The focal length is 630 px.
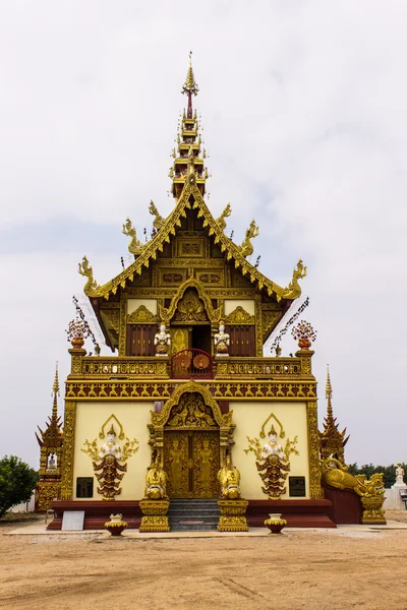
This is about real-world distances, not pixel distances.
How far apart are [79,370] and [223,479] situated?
488 centimetres

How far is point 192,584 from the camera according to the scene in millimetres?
7602

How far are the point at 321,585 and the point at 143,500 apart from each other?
8.10 metres

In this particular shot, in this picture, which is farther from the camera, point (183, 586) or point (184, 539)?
point (184, 539)

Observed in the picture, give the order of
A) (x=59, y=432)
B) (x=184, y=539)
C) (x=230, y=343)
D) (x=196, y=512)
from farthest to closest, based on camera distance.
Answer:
(x=59, y=432) > (x=230, y=343) > (x=196, y=512) > (x=184, y=539)

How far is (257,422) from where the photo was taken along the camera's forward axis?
16875 millimetres

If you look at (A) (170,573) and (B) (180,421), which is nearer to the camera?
(A) (170,573)

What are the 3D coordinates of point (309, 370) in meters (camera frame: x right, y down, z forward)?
(2.95, 1.82, 17.47)

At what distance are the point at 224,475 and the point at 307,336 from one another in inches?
184

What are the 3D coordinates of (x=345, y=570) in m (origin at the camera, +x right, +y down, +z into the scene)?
(1.92, 3.59, 8.51)

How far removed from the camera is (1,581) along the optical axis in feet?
26.0

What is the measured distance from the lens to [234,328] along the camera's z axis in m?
19.0

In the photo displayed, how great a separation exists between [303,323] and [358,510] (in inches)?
206

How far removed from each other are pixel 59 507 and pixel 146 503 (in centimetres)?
245

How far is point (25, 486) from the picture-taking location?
65.2 feet

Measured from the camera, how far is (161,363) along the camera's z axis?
17.4 m

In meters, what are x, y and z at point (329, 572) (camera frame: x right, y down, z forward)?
(1.66, 3.54, 8.34)

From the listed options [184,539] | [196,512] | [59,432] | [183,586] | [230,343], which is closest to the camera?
[183,586]

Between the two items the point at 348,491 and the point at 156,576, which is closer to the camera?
the point at 156,576

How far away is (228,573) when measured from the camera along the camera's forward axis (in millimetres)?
8281

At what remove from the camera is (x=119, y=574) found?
27.2 feet

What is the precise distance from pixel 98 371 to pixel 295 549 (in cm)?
803

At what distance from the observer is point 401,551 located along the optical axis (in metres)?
10.8
